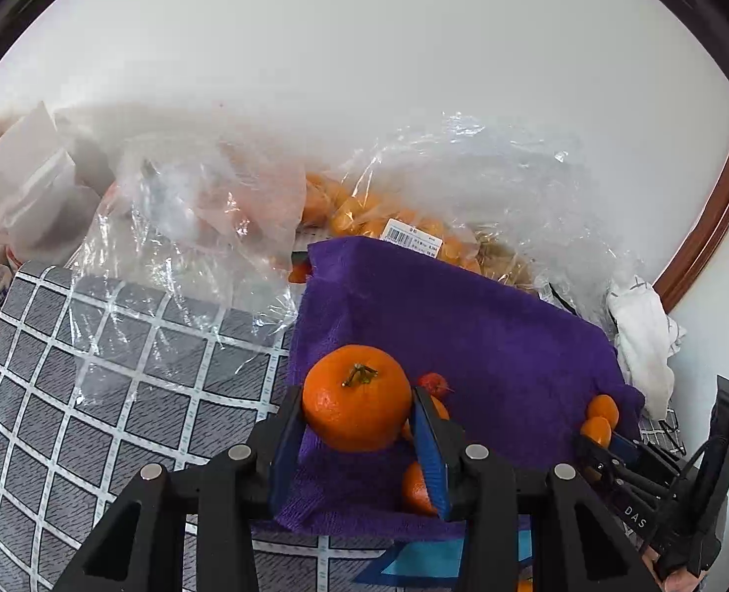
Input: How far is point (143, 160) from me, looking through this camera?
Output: approx. 7.1 inches
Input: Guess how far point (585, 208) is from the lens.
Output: approx. 12.9 inches
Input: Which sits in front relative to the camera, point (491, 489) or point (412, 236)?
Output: point (491, 489)
